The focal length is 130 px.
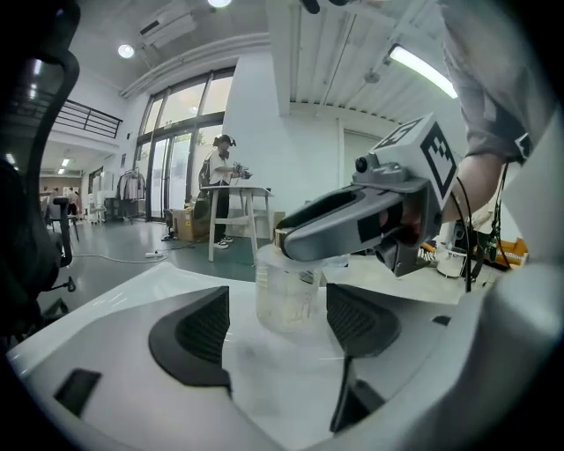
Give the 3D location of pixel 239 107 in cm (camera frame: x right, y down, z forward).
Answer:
(-87.8, -243.7, 218.9)

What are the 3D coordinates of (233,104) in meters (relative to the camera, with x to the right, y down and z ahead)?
(-1.026, -2.540, 2.181)

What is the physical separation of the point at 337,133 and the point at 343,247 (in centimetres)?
295.8

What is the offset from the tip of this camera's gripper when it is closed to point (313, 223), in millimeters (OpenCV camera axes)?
(19, -54, 1)

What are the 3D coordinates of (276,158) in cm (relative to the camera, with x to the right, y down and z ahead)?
(-9.5, -121.9, 233.2)

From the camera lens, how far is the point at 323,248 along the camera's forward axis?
0.339ft

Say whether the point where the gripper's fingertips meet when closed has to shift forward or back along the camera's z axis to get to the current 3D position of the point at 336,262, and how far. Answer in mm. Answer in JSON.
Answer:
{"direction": "forward", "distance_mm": 1887}

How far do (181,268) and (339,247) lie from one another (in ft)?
4.89

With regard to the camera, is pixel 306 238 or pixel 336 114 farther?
pixel 336 114

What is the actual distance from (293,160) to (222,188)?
1.66 meters

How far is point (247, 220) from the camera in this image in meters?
1.23

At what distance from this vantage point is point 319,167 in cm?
232.9

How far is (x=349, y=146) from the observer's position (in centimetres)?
234.7

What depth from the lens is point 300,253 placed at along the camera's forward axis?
11.0 centimetres

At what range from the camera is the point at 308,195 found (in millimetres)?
2407

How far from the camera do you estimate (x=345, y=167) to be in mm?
2400

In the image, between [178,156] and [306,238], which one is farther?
[178,156]

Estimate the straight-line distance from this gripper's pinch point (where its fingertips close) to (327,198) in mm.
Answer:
112

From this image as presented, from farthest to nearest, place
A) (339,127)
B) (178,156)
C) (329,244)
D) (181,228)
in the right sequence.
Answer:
(178,156) → (339,127) → (181,228) → (329,244)

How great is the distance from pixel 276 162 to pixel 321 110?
1.40 m

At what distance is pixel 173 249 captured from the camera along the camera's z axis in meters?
1.46

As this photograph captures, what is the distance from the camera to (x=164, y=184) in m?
2.76

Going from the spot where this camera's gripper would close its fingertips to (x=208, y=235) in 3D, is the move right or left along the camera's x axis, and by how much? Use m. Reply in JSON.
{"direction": "left", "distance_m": 1.262}

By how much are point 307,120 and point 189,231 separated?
2884mm

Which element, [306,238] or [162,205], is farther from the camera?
[162,205]

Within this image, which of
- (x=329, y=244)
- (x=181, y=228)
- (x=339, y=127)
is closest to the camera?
(x=329, y=244)

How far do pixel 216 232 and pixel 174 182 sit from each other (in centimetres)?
233.9
